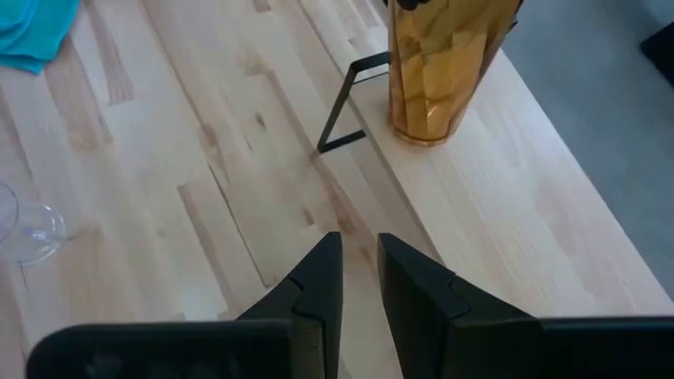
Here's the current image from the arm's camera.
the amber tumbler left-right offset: 6.3 centimetres to the right
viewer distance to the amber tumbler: 22.4 centimetres
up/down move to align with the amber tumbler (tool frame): 7.2 centimetres up
